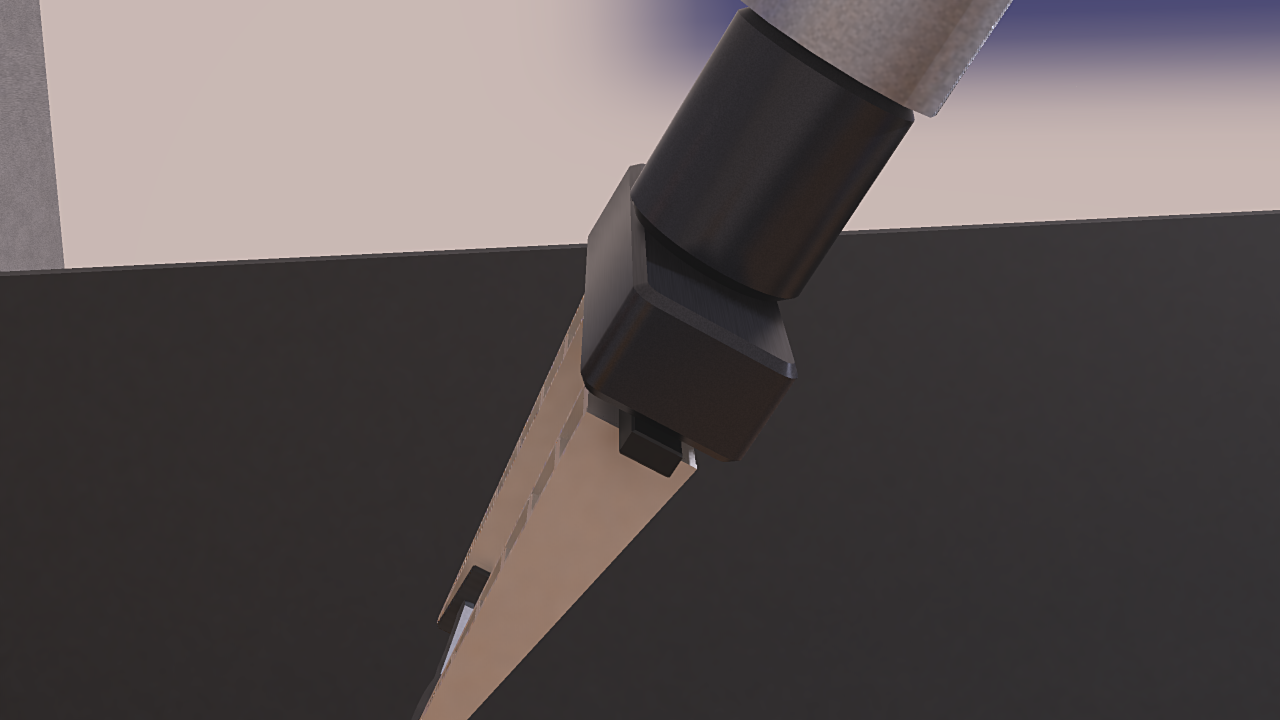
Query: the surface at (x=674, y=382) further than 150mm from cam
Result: yes
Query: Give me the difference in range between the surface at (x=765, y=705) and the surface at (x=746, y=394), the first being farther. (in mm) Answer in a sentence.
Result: Along the optical axis, the surface at (x=765, y=705) is offset behind the surface at (x=746, y=394) by 577mm.
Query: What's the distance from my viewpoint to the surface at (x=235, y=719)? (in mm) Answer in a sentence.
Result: From the lens, the surface at (x=235, y=719) is about 783mm away.
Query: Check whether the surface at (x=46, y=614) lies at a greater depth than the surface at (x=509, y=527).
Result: yes
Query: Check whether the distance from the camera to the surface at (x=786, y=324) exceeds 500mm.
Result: yes
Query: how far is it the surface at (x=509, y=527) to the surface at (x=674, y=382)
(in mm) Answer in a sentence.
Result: The surface at (x=509, y=527) and the surface at (x=674, y=382) sit about 109mm from each other.
